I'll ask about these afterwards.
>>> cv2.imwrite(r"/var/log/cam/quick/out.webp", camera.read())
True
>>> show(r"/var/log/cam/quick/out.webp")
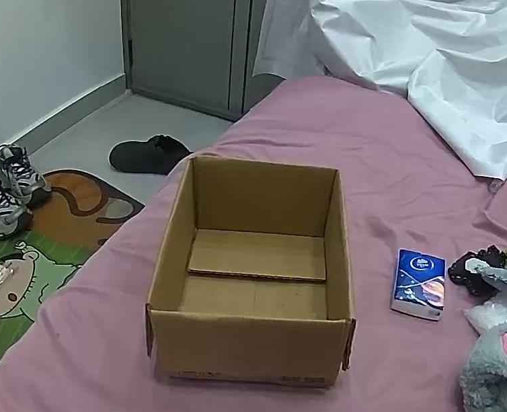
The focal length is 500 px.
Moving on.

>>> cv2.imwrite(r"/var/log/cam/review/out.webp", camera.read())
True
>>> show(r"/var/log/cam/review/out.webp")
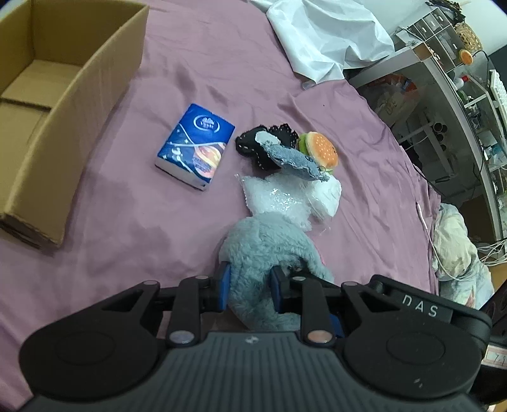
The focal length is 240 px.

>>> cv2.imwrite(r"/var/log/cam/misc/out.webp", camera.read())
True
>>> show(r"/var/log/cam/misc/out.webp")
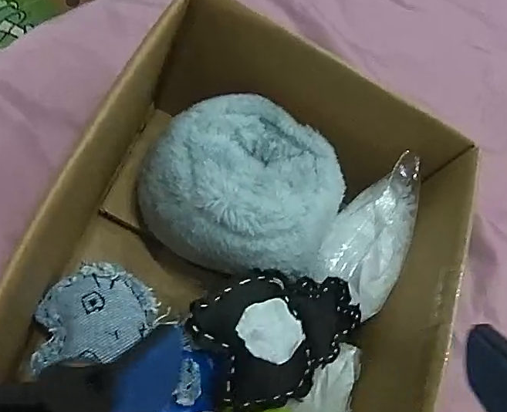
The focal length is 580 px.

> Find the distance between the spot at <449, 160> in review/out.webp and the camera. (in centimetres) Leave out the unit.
72
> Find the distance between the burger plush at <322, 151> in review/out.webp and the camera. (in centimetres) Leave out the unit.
26
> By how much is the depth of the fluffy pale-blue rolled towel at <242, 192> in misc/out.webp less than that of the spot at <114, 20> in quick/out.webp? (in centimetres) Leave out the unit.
139
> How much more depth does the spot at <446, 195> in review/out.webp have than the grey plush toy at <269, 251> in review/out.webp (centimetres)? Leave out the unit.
83
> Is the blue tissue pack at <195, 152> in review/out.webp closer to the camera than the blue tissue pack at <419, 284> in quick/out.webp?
yes
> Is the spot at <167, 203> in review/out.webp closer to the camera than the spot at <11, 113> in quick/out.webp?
yes
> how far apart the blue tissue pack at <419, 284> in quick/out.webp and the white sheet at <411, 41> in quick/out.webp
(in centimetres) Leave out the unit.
59
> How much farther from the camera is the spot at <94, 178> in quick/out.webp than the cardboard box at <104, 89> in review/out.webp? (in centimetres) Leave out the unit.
124
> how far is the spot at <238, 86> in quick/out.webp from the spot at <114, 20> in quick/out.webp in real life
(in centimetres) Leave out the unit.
51
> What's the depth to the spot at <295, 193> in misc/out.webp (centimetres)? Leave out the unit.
23
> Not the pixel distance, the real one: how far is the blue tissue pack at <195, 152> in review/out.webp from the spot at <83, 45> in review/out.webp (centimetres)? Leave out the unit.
17
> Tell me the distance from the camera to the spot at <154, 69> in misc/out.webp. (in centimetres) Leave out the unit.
24
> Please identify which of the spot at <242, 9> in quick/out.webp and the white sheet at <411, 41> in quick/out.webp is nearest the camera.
white sheet at <411, 41> in quick/out.webp
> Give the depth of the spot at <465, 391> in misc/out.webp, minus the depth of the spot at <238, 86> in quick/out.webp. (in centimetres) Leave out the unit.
-128
